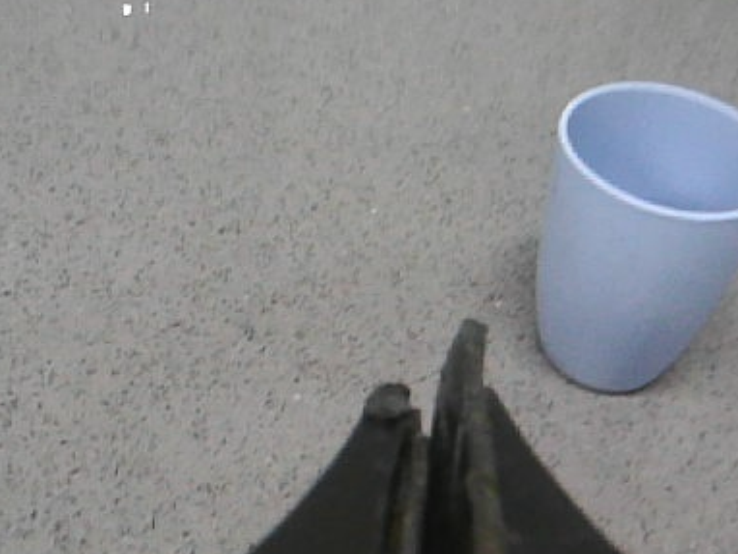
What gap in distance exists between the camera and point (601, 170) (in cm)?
36.1

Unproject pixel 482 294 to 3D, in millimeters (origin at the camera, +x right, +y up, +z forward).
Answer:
(49, -8, 410)

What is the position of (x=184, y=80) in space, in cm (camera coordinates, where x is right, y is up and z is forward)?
(-9.9, 10.6, 51.5)

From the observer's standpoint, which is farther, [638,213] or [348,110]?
[348,110]

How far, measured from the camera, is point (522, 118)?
51.4 cm

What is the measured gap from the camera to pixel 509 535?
0.083 metres

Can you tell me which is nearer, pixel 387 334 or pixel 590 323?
pixel 590 323

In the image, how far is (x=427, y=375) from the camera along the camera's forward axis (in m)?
0.375

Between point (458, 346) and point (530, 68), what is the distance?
446mm

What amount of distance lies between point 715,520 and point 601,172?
0.441 feet

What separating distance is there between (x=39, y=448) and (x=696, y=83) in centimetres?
41.5

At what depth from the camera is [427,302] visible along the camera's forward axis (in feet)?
1.327

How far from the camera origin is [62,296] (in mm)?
392

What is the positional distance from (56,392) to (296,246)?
11.8cm

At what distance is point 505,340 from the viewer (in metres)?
0.390

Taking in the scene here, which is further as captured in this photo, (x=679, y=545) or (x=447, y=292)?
(x=447, y=292)

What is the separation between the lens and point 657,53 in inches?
22.78

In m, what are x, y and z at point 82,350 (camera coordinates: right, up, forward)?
(-0.108, -0.028, 0.373)

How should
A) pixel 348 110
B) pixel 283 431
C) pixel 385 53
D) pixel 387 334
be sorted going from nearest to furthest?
pixel 283 431 → pixel 387 334 → pixel 348 110 → pixel 385 53

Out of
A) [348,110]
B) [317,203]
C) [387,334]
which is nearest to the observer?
[387,334]

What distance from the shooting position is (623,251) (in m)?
0.309

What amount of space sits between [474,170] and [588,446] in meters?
0.171

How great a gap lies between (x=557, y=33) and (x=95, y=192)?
0.305 meters
